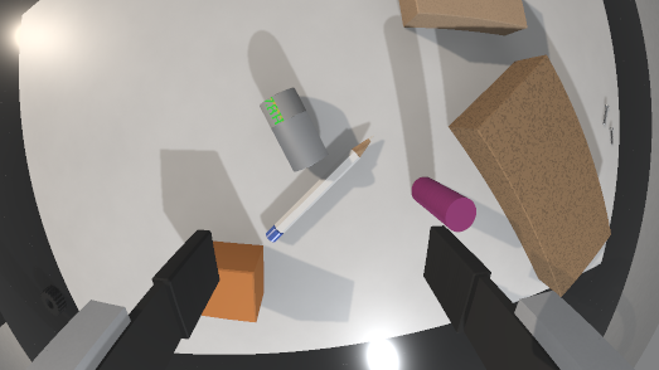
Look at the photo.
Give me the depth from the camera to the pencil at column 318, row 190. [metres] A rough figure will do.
0.20 metres

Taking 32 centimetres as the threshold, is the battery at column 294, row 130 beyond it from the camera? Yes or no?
no

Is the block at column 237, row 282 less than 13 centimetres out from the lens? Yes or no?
no

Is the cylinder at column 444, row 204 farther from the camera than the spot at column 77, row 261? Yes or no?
no

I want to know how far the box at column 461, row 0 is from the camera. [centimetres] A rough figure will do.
15 centimetres

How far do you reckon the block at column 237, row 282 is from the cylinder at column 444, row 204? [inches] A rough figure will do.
5 inches

